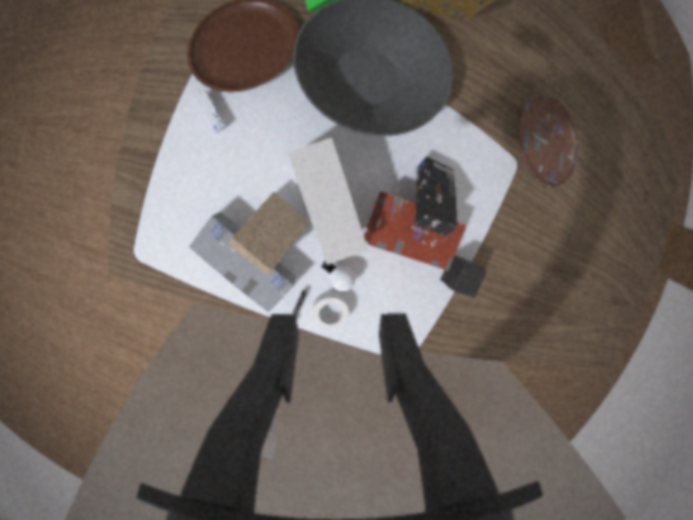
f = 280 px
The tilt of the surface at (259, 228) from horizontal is 35 deg.
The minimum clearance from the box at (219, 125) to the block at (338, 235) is 0.09 m.
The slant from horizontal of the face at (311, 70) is 52 deg.
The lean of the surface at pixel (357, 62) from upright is 90 deg.
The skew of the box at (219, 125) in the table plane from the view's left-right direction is 62 deg.
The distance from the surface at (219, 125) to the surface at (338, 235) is 0.19 m.
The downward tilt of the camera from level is 70 deg.
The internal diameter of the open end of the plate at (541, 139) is 0.14 m.
